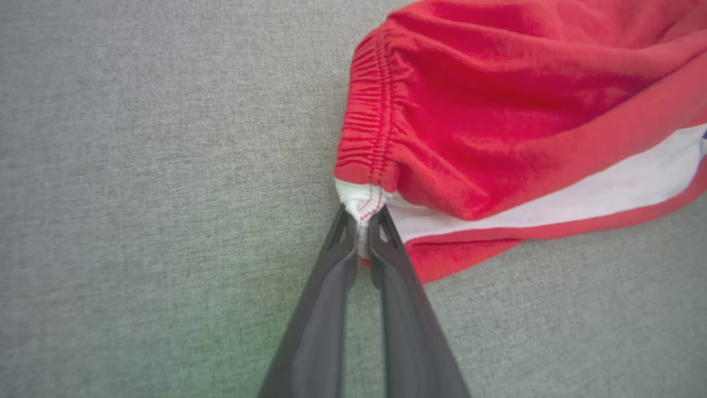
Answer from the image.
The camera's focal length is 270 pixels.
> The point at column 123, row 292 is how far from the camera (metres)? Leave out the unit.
0.090
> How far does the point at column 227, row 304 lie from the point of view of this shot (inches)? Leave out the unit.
3.7
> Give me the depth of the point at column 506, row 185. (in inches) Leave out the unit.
4.0
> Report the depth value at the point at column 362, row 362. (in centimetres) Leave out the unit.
9.7
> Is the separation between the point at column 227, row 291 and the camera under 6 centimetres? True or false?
false
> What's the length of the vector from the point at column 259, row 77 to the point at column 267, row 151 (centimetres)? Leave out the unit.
3.9
